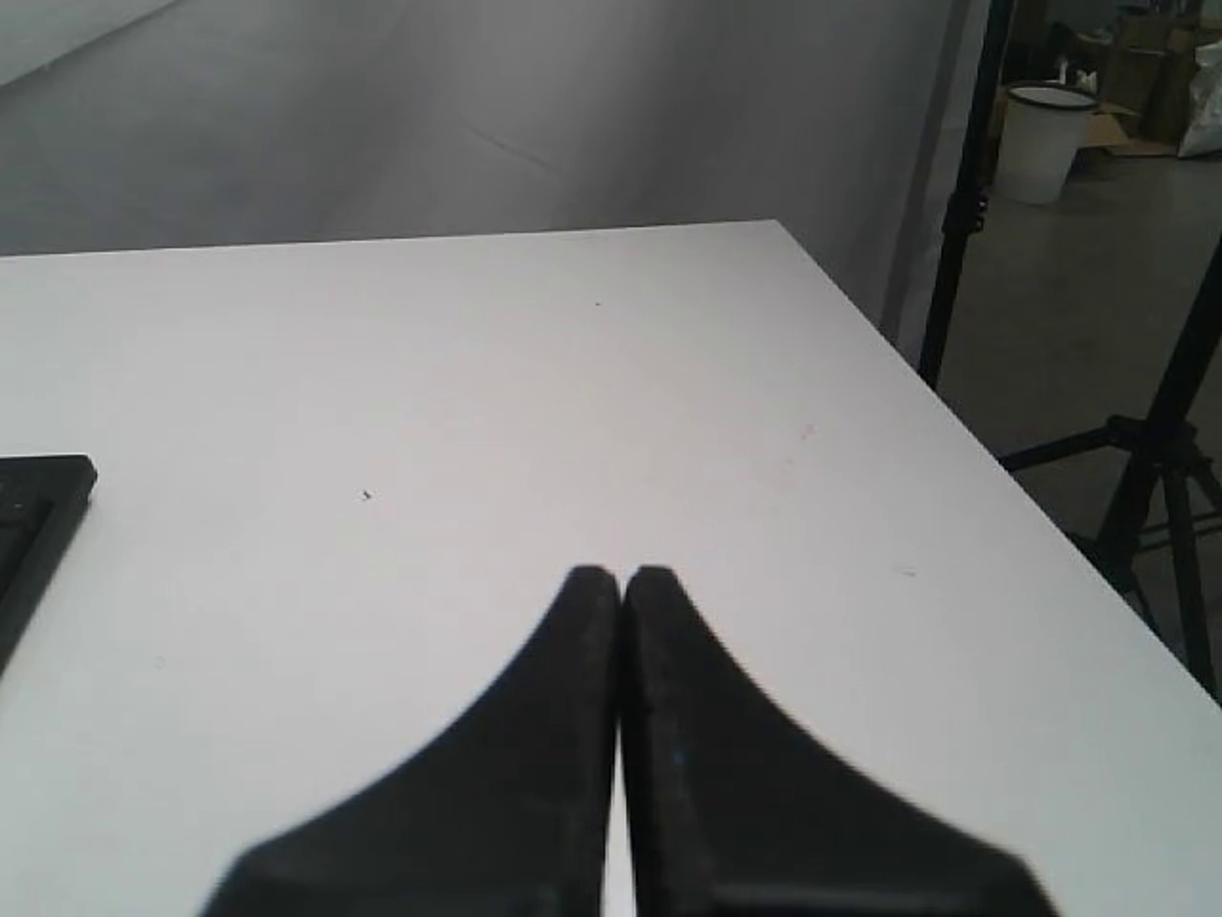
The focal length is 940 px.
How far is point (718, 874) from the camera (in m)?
0.053
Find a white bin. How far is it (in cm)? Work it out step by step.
Pixel: (1051, 113)
Opposite edges: (1037, 202), (1054, 85)
Size in the image = sqrt((1054 - 1037)**2 + (202 - 85)**2) = 118 px
Actual size ~ 41.2 cm
Distance from the camera = focal length * actual size / size in the image = 940 * 41.2 / 118 = 328.2 cm
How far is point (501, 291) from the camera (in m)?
0.604
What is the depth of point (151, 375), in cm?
50.0
